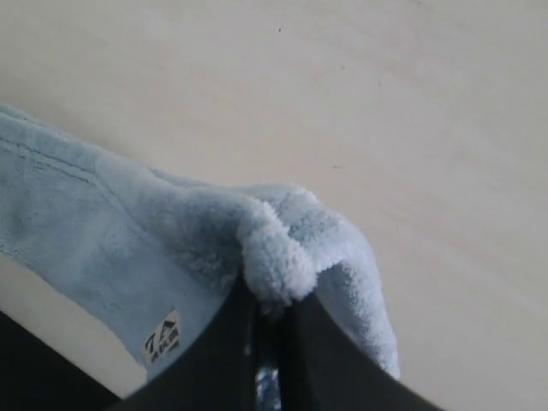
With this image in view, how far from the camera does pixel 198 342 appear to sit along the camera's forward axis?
0.080m

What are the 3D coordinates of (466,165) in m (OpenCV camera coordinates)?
(0.168, -0.021, 0.369)

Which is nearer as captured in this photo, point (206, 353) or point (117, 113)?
point (206, 353)

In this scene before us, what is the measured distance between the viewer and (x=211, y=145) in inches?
14.39

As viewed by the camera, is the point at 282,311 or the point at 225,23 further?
the point at 225,23

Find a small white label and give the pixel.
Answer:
[162,337]

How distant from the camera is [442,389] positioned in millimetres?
309

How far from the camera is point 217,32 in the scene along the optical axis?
16.42 inches

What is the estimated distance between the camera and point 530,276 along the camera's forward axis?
33.7 centimetres

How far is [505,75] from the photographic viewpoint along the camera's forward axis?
1.324ft

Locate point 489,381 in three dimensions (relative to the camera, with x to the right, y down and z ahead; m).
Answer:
(0.158, 0.140, 0.311)

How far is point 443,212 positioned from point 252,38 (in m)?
0.241

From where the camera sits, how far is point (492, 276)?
0.335 m

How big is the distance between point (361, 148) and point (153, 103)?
189mm

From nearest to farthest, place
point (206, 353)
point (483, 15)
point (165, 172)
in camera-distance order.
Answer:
point (206, 353) → point (165, 172) → point (483, 15)

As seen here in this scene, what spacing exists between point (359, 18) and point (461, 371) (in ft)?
1.079

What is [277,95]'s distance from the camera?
1.274ft

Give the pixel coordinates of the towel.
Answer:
[153,231]

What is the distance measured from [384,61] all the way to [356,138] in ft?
0.296
